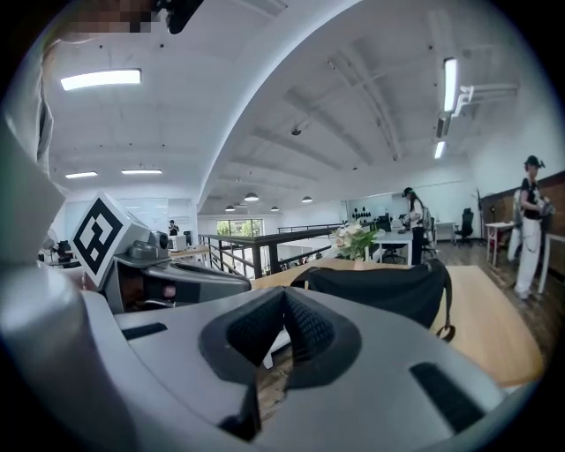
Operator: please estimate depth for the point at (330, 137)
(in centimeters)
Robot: Approx. 336.5cm
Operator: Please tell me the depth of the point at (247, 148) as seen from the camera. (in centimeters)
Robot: Approx. 367.6cm
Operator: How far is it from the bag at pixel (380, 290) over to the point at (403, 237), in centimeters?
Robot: Approx. 226.6cm
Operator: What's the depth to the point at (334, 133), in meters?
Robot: Approx. 3.195m
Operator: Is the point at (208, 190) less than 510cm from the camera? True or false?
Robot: True
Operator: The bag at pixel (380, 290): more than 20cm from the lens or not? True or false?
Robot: True
